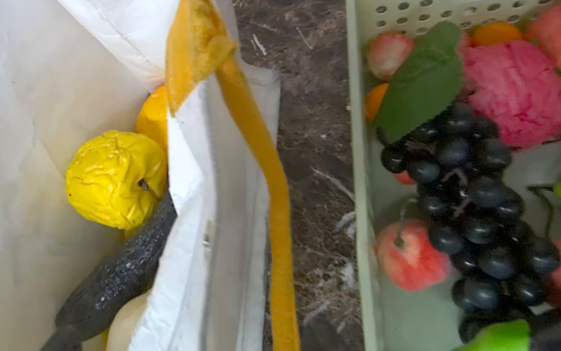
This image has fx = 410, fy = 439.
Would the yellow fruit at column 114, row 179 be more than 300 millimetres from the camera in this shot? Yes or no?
No
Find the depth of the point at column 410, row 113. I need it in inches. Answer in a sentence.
Seen from the camera, the point at column 410, row 113 lies at a depth of 10.1 inches.
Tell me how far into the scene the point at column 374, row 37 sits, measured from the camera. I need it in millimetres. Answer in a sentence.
Along the camera's viewing axis, the point at column 374, row 37 is 342 millimetres out.
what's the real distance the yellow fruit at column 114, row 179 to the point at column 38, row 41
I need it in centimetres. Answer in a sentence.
Going straight from the yellow fruit at column 114, row 179 to the point at column 38, row 41 covers 9.6 centimetres.
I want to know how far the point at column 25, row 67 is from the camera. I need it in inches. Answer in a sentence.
Measured from the camera, the point at column 25, row 67 is 8.8 inches away.
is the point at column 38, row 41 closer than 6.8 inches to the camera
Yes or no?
No
